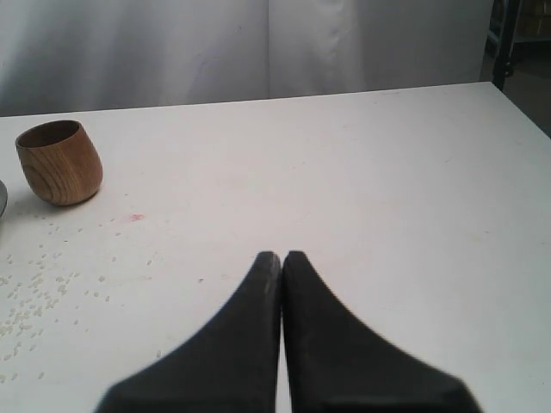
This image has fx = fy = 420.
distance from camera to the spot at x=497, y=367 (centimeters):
28.5
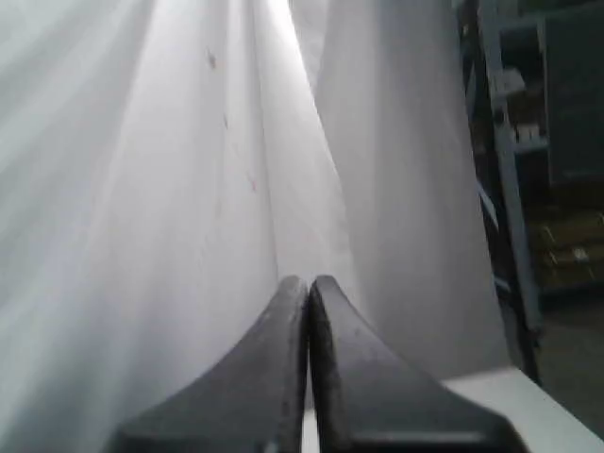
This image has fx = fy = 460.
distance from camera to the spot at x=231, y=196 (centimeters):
95.5
